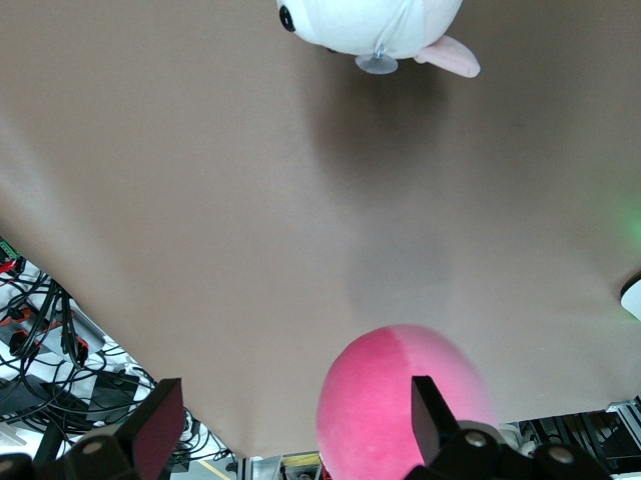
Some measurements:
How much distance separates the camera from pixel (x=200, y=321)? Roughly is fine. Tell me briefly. The depth is 66 cm.
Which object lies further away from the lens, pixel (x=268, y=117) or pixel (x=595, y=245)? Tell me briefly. Pixel (x=595, y=245) is deeper.
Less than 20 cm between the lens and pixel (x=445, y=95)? no
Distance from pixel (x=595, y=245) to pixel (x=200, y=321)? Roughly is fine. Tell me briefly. Around 65 cm.
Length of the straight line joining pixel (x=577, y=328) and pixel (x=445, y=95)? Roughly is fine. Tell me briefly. roughly 63 cm
